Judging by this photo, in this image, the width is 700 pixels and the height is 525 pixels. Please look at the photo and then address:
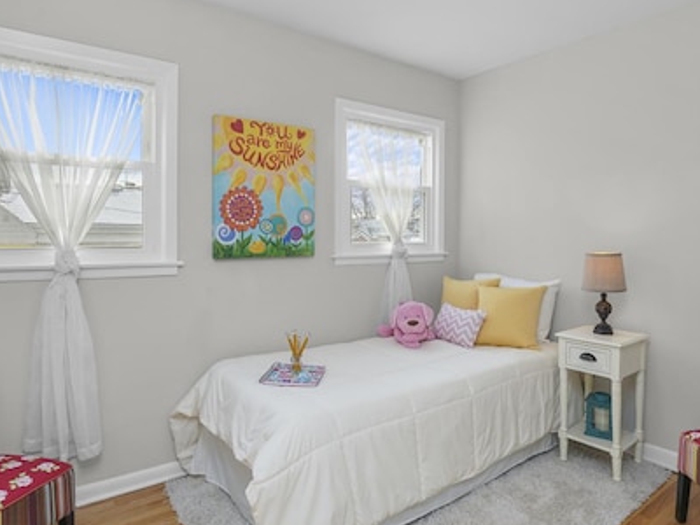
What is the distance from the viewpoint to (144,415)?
8.63 ft

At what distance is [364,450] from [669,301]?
1958 millimetres

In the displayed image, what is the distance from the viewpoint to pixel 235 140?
2.78 m

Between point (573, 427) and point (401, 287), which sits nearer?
point (573, 427)

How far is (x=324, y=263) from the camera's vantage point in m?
3.20

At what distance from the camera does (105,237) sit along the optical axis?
2.56 metres

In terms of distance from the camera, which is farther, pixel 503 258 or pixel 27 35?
pixel 503 258

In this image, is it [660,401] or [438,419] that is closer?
[438,419]

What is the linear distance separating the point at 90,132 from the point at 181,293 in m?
0.93

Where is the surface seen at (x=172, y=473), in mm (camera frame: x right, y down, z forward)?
(-943, 1130, 2708)

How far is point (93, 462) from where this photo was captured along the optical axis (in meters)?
2.52

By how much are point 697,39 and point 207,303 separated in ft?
10.2

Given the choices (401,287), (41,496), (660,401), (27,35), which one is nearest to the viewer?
(41,496)

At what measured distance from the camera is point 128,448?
260 cm

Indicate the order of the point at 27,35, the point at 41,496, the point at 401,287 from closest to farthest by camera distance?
the point at 41,496 → the point at 27,35 → the point at 401,287

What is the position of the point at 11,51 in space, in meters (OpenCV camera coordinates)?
(-1.53, -0.97, 2.25)

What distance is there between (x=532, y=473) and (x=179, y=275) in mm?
2238

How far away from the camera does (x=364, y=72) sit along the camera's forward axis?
3.29 metres

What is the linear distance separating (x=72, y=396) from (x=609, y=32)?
363cm

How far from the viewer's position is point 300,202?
3031mm

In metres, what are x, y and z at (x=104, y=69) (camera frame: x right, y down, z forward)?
(-1.22, -0.98, 2.45)

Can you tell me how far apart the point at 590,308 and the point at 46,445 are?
308 cm

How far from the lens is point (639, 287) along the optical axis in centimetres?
276
